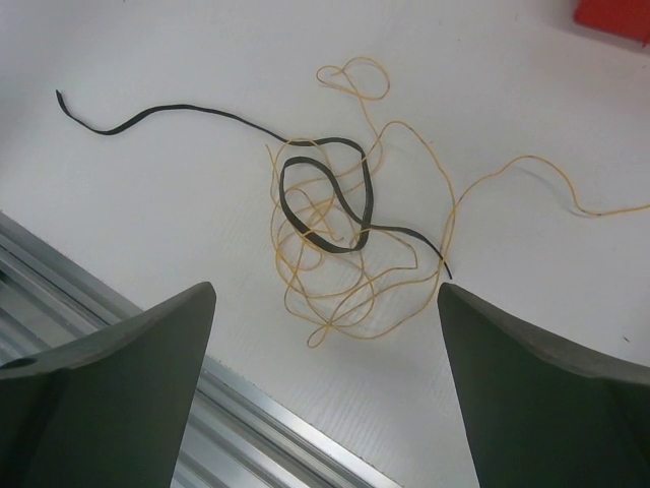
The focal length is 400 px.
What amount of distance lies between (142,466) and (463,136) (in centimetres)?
33.0

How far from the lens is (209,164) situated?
38.3 centimetres

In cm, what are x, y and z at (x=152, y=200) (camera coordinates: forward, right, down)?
(38.8, -17.1, -4.8)

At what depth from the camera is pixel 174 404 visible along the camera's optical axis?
0.373 feet

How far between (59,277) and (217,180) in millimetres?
190

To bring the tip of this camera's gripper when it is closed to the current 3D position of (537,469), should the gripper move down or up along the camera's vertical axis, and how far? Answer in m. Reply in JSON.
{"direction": "down", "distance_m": 0.028}

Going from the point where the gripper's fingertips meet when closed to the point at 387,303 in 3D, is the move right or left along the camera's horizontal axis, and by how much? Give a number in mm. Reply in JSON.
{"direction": "right", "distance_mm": 52}

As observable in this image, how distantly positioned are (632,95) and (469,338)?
32.7 centimetres

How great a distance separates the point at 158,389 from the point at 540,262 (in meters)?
0.30

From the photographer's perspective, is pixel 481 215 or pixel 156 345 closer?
pixel 156 345

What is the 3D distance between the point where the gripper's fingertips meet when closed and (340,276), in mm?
191

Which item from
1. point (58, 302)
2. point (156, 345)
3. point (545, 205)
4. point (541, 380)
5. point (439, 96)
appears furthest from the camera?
point (58, 302)

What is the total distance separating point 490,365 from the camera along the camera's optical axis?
103 millimetres

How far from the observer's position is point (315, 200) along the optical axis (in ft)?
1.17

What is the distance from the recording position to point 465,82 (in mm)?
348

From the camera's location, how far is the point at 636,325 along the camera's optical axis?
0.952 feet

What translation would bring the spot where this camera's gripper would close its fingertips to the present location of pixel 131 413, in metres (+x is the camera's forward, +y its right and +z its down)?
(-0.060, -0.043, 0.020)

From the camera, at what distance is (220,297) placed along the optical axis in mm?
357

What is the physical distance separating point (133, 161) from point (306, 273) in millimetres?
217

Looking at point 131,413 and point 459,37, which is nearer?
point 131,413

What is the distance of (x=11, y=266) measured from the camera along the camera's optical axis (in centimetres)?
40.7

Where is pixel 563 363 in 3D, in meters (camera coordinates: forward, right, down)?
(0.076, 0.046, 0.022)

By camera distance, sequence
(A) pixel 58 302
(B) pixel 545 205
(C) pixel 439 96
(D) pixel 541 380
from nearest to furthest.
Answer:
(D) pixel 541 380
(B) pixel 545 205
(C) pixel 439 96
(A) pixel 58 302

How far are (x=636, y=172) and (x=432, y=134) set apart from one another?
16.1 cm

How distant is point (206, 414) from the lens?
342 millimetres

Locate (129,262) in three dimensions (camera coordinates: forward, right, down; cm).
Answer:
(38.1, -19.0, 1.3)
